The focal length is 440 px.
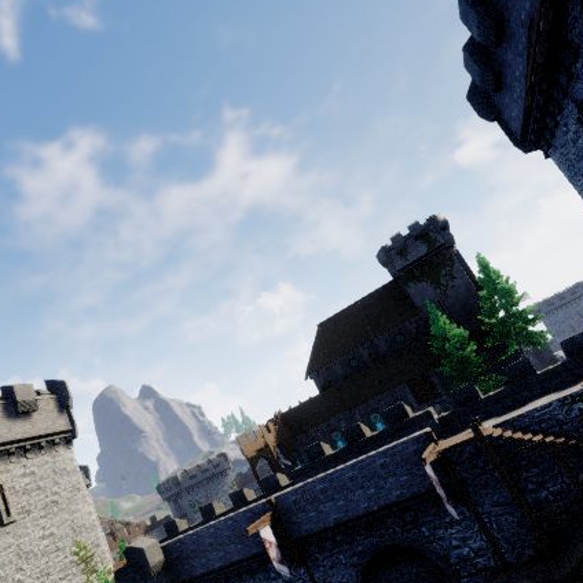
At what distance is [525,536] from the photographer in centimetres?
2026

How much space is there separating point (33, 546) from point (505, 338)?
132ft

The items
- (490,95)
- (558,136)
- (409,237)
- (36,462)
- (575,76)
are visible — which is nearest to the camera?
(575,76)

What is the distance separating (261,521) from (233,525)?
371 cm

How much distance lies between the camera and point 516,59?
52.8 ft

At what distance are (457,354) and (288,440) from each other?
67.4ft

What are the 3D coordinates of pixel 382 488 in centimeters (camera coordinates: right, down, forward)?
(470, 1038, 2248)

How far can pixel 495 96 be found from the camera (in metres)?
20.1

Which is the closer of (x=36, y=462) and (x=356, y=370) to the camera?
(x=36, y=462)

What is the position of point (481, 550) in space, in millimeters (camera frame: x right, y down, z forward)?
(9072, 12544, 20848)

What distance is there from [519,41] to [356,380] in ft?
129

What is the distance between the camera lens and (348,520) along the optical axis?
75.1ft

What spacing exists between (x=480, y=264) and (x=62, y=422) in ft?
126

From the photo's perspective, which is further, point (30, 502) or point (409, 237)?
point (409, 237)

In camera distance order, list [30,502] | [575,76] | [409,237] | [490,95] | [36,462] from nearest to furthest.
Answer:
[575,76] < [490,95] < [30,502] < [36,462] < [409,237]

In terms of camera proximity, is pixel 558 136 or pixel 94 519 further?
pixel 94 519

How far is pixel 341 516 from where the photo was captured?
909 inches

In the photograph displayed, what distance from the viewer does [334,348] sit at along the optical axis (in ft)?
177

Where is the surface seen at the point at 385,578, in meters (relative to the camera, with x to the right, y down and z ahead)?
(5.12, 15.81, 23.17)

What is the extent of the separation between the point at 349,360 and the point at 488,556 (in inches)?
1282

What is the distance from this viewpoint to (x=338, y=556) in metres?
23.3

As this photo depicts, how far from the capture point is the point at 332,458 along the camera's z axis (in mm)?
27345

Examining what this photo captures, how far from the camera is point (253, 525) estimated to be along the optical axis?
72.0 feet
